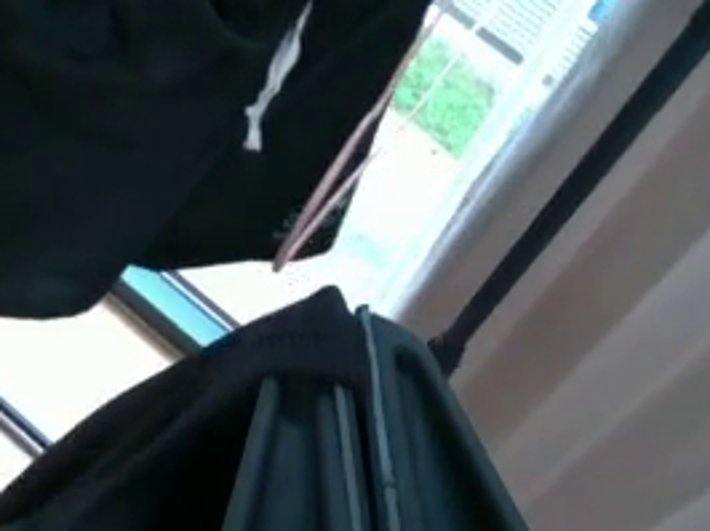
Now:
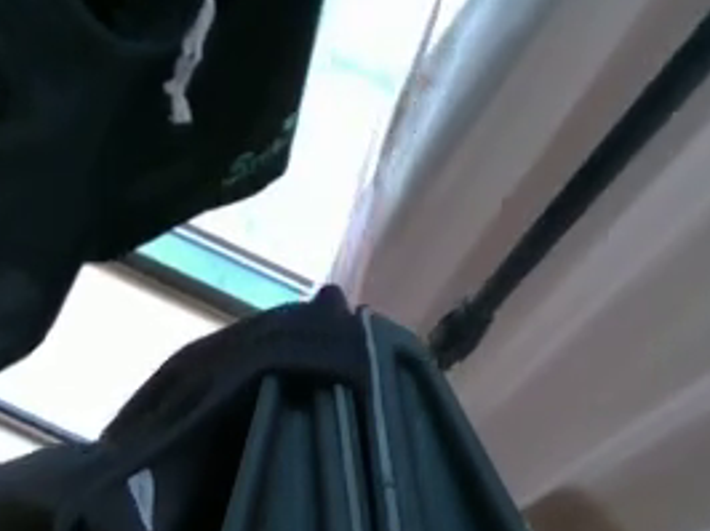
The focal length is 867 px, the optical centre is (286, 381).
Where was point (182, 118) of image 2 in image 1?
[253, 146]
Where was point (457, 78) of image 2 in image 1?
[485, 192]
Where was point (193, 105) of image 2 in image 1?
[263, 137]
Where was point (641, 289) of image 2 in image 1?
[620, 432]
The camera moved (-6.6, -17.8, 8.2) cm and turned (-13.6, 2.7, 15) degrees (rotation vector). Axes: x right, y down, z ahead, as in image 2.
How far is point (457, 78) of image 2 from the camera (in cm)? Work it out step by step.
In image 1: (485, 192)
Lens distortion: small
Without the rotation = (485, 192) rotated by (13.6, -2.7, -15) degrees = (371, -80)
Parallax in y = -80 - 78 = -158 px
Pixels from centre = -80 - 381 = -461 px
Depth = (focal length * move down - pixels from centre * move ahead) / parallax = (867 * (-17.8) - (-461) * 8.2) / (-158) = (-15432.6 - (-3780.2)) / (-158) = -11652.4 / (-158) = 73.7 cm
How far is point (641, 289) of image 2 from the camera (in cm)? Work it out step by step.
In image 1: (620, 432)
Lens distortion: small
Without the rotation = (620, 432) rotated by (13.6, -2.7, -15) degrees = (557, 143)
Parallax in y = 143 - 289 = -146 px
Pixels from centre = 143 - 381 = -238 px
Depth = (focal length * move down - pixels from centre * move ahead) / parallax = (867 * (-17.8) - (-238) * 8.2) / (-146) = (-15432.6 - (-1951.6)) / (-146) = -13481 / (-146) = 92.3 cm
